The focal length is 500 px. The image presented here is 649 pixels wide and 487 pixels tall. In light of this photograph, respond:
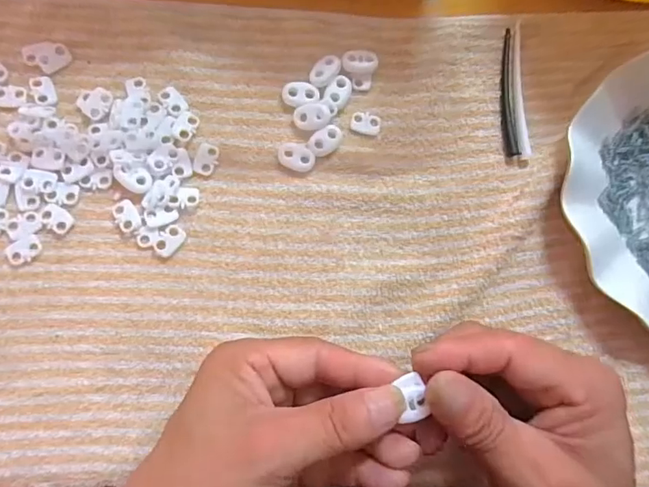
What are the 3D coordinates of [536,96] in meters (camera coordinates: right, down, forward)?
(0.136, -0.094, 0.323)

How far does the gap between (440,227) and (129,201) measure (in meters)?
0.184

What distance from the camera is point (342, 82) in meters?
0.301

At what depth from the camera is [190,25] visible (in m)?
0.292

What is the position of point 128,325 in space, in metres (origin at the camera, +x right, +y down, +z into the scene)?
(-0.108, 0.045, 0.269)

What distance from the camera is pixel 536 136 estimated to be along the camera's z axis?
0.321m

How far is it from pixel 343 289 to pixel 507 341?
0.097 metres

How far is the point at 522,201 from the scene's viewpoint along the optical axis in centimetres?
30.7

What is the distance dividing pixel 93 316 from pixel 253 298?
8.7 centimetres

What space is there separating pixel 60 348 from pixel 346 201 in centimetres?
17.9

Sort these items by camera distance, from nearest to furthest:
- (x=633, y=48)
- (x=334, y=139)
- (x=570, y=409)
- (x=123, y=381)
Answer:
(x=570, y=409)
(x=123, y=381)
(x=334, y=139)
(x=633, y=48)

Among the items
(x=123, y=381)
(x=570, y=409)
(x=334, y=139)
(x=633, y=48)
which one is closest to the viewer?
(x=570, y=409)

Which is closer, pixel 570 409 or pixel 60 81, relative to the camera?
pixel 570 409

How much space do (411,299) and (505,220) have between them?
0.245 feet

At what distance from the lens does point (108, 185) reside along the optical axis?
0.276m

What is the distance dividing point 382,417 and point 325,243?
0.369ft

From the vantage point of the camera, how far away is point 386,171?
304 millimetres

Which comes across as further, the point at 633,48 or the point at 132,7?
the point at 633,48

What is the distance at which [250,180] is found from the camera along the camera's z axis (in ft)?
0.953

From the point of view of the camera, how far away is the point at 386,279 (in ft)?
0.959

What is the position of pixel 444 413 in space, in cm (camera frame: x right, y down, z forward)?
(5.1, 7.2, 21.6)

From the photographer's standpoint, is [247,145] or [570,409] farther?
[247,145]

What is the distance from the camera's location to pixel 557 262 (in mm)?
310
